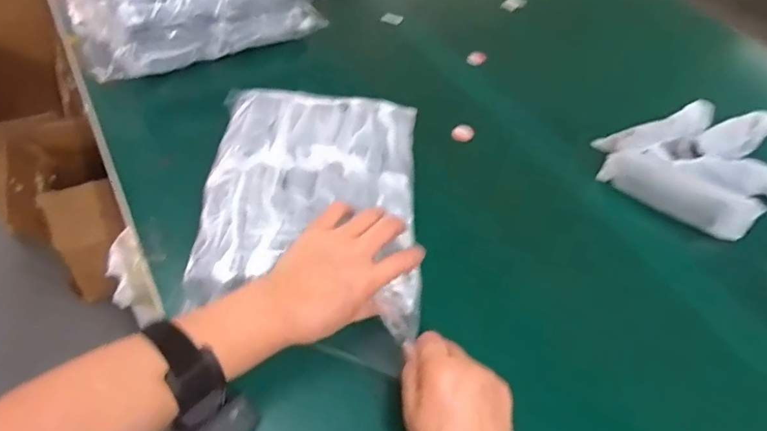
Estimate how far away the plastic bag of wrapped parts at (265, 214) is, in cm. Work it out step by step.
Edges: (360, 96), (360, 364)
Actual size ≈ 26.4 cm
Size in pixels = 364 − 96 = 268 px
Focal length ≈ 510 px
Depth = focal length × actual size ÷ size in pixels = 510 × 26.4 ÷ 268 = 50.2 cm
